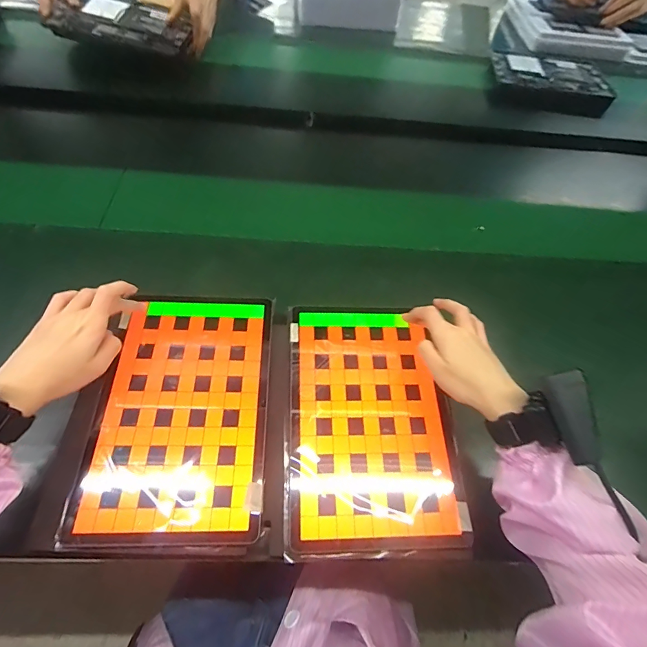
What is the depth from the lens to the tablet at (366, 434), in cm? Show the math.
Opposite edges: (377, 308), (377, 558)
Physical size across the view ≈ 26.0 cm
Size in pixels = 558 - 308 = 250 px
Focal length ≈ 390 px
Depth = focal length * physical size / size in pixels = 390 * 26.0 / 250 = 40.6 cm
